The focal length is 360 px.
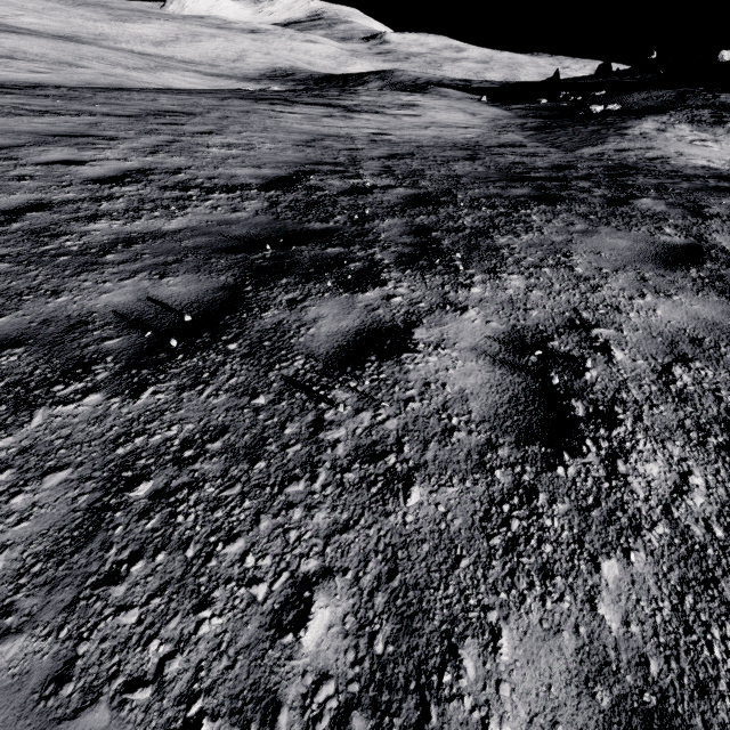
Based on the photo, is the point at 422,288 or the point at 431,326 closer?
the point at 431,326

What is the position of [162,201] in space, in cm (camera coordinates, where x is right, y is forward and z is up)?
(-242, 436, 196)

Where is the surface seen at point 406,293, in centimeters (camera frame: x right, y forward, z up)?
(32, 277, 54)

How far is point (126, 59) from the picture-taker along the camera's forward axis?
5553 cm

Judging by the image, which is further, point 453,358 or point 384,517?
point 453,358

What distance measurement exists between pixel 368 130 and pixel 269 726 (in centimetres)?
1392

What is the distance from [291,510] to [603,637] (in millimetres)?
1119

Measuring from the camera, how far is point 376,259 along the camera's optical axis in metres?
3.28

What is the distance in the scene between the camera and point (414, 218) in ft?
14.6

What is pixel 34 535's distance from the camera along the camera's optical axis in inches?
51.6

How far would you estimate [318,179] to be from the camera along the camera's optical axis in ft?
19.2

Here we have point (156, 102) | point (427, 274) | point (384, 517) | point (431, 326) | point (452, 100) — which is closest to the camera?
point (384, 517)

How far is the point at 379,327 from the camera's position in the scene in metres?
2.40

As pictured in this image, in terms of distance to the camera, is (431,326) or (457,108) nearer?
(431,326)

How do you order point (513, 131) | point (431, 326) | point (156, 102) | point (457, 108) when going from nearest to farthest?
point (431, 326), point (156, 102), point (513, 131), point (457, 108)

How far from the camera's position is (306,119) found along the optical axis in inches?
464

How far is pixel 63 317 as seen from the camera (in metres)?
2.35

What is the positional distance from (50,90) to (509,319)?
544 inches

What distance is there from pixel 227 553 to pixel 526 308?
245 cm

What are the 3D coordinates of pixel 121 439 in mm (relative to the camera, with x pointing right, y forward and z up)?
(-1096, 1643, -336)

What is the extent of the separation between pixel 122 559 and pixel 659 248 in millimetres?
5318

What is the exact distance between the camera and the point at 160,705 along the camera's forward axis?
984 millimetres

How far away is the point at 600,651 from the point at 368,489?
2.91 ft
